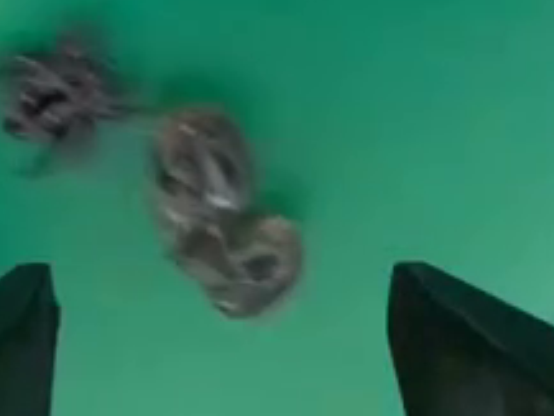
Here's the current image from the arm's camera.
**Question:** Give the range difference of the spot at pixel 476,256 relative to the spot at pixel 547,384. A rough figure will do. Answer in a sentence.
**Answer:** The spot at pixel 476,256 sits deeper in the scene than the spot at pixel 547,384, by 3 inches.

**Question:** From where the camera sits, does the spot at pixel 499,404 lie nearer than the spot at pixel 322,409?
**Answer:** yep

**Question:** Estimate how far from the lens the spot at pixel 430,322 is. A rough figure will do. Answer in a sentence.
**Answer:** The range from the camera to the spot at pixel 430,322 is 4 inches.

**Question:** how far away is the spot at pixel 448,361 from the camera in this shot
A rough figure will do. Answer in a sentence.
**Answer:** Measured from the camera, the spot at pixel 448,361 is 4 inches away.

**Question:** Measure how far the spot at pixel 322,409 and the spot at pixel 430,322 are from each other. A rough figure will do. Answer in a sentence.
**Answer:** The distance separating the spot at pixel 322,409 and the spot at pixel 430,322 is roughly 3 inches.

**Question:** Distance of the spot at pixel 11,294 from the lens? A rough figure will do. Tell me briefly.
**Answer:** The spot at pixel 11,294 sits 4 inches from the camera.

